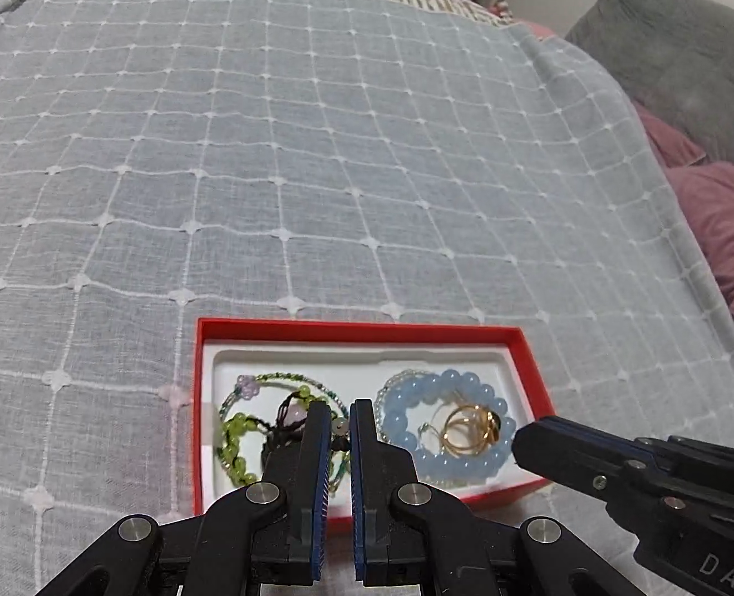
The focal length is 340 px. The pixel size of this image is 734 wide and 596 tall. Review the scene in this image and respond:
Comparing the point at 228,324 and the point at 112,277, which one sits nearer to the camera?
the point at 228,324

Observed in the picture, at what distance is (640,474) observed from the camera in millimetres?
98

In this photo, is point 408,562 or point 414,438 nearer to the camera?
point 408,562

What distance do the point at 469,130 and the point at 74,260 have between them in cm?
55.1

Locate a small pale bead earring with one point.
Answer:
(340,425)

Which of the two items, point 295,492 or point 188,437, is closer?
point 295,492

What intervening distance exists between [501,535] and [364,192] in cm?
35.0

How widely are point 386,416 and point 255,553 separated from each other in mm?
130

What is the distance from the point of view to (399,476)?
88mm

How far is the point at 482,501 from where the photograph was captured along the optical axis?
173mm

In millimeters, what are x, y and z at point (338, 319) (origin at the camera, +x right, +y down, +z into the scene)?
(-19, 14, 270)

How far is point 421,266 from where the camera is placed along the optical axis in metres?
0.34

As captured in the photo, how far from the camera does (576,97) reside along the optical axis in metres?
0.60

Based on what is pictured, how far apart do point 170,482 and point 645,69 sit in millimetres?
1497

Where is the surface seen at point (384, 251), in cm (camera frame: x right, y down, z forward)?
(1.4, -3.8, 33.3)

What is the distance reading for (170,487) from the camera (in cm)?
16.9

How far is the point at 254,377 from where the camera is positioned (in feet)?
0.60

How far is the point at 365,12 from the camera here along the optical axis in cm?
62.5
